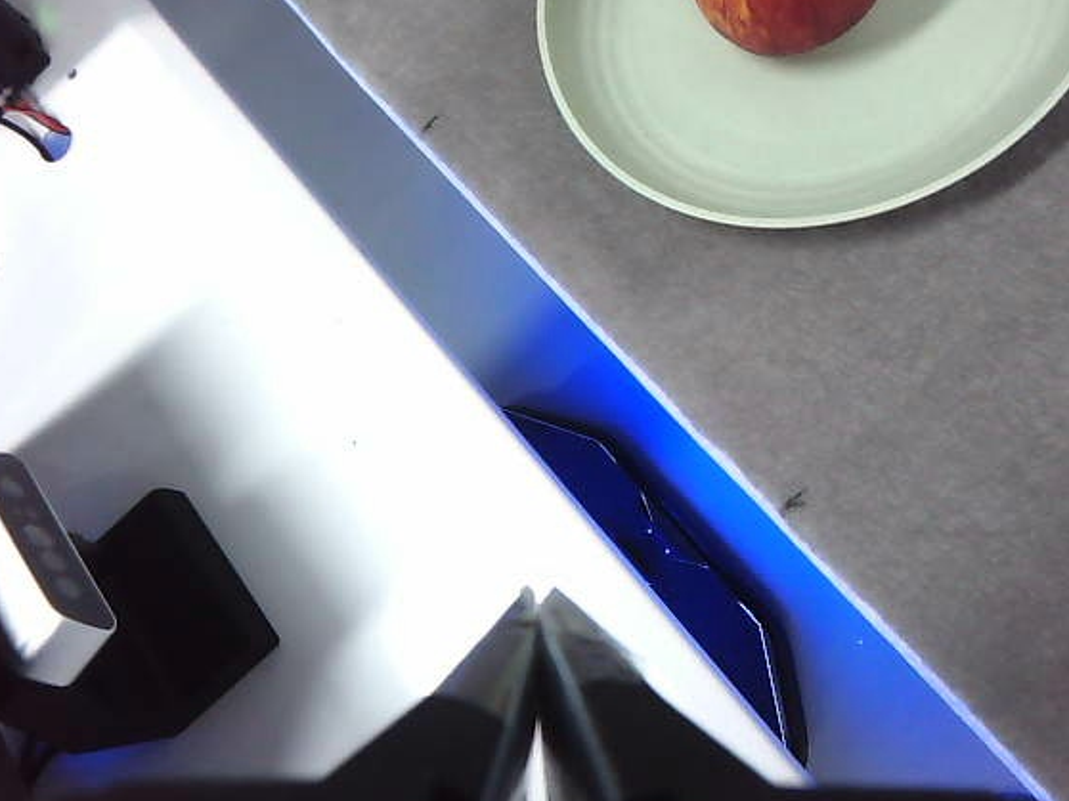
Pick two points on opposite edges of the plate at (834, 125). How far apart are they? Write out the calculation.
Physical span ≈ 16.8 cm
Opposite edges: (559, 110), (1048, 110)
Span in the image = 1048 - 559 = 489 px
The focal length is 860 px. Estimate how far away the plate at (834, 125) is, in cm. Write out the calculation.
Depth = focal length × physical span / span in the image = 860 × 16.8 / 489 = 29.5 cm
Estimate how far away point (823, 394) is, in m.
0.305
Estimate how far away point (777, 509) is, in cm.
30.4
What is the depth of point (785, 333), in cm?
31.3
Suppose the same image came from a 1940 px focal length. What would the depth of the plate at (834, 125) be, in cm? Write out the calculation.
Depth = focal length × physical span / span in the image = 1940 × 16.8 / 489 = 66.7 cm
